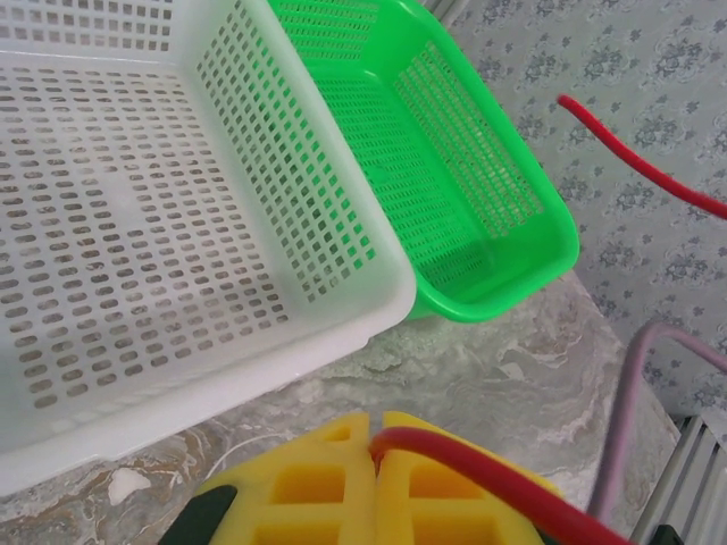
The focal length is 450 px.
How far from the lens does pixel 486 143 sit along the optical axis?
51.0 cm

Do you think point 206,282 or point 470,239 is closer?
point 206,282

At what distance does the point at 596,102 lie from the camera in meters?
0.608

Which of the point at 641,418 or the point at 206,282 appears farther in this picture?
the point at 641,418

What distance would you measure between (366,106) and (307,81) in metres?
0.213

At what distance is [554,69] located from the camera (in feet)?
2.081

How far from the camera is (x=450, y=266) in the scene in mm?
483

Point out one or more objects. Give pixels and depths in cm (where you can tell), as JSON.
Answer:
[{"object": "white basket", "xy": [341, 329], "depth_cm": 25.4}, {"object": "red cable", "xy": [500, 483]}]

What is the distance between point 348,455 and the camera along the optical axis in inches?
2.84

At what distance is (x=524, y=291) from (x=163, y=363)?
28.2 cm

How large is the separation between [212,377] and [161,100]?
28.5 centimetres

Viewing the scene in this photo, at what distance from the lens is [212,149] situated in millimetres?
388

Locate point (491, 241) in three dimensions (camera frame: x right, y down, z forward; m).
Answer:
(0.144, -0.038, 0.525)

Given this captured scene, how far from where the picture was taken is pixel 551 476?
0.430 metres

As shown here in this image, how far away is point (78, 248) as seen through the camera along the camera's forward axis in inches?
11.63

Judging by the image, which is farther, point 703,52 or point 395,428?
point 703,52

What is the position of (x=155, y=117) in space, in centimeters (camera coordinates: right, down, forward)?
(-18.0, -13.1, 37.2)

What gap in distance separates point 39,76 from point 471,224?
0.433 meters
